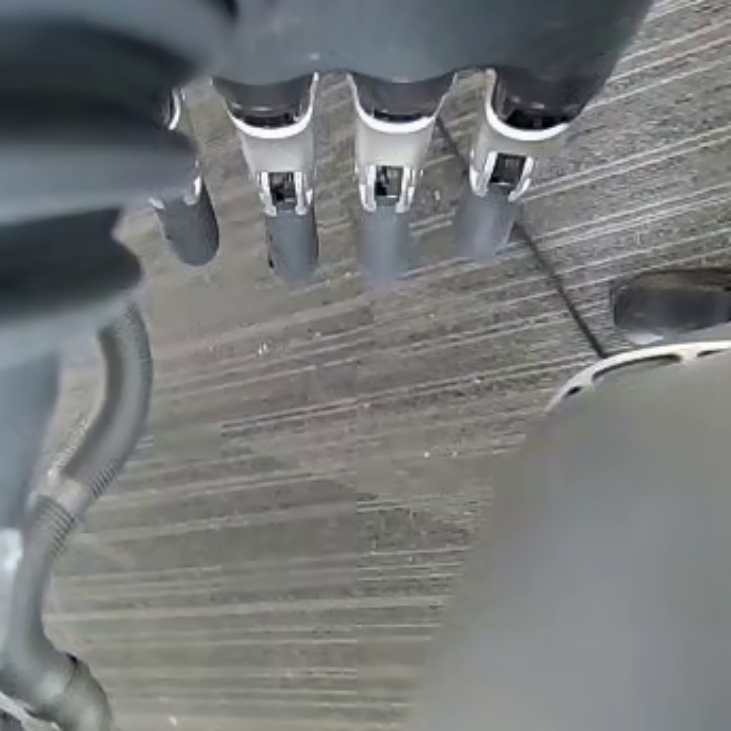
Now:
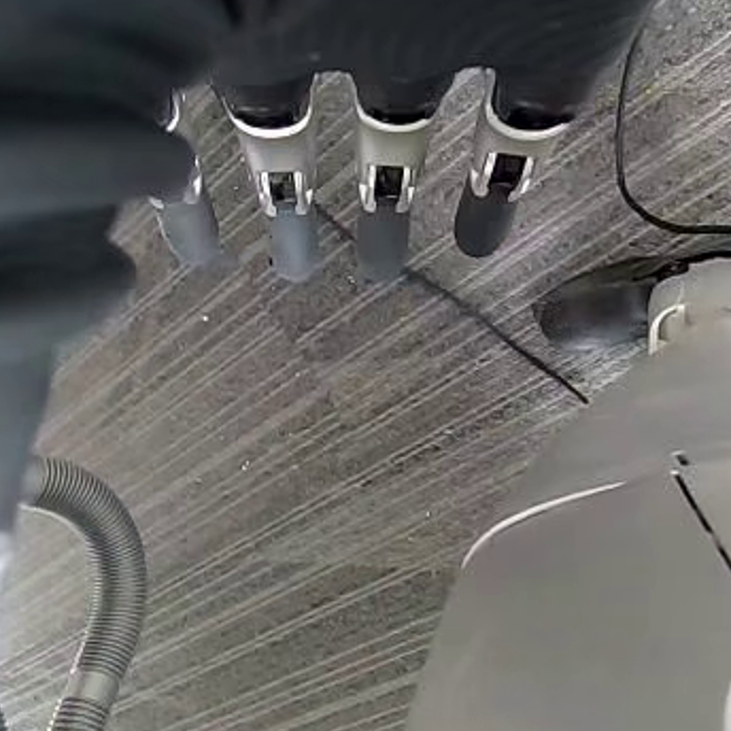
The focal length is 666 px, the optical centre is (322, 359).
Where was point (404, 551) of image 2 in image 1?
[390, 483]
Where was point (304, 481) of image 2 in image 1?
[316, 385]
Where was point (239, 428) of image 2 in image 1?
[268, 312]
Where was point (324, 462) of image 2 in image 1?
[342, 372]
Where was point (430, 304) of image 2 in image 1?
[507, 249]
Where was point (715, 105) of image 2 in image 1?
out of view
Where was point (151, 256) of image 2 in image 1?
hidden
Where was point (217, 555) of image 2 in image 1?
[203, 429]
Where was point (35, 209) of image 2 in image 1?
on the gripper
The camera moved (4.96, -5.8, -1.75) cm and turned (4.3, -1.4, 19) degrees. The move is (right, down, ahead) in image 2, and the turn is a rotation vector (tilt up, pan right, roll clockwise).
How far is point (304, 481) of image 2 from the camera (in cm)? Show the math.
Match in image 1: (316, 385)
Lens distortion: small
Corrected for the turn = (316, 385) rotated by (-4.3, 1.4, -19) degrees = (349, 432)
Disparity in y = 432 - 481 = -49 px
Pixels from centre = 432 - 359 = 73 px
Depth = (focal length * move down - pixels from centre * move ahead) / disparity = (666 * (-5.8) - 73 * (-1.75)) / (-49) = (-3862.8 - (-127.75)) / (-49) = -3735.05 / (-49) = 76.2 cm
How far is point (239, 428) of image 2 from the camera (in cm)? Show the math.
Match in image 1: (268, 312)
Lens distortion: small
Corrected for the turn = (268, 312) rotated by (-4.3, 1.4, -19) degrees = (280, 379)
Disparity in y = 379 - 428 = -49 px
Pixels from centre = 379 - 359 = 20 px
Depth = (focal length * move down - pixels from centre * move ahead) / disparity = (666 * (-5.8) - 20 * (-1.75)) / (-49) = (-3862.8 - (-35)) / (-49) = -3827.8 / (-49) = 78.1 cm
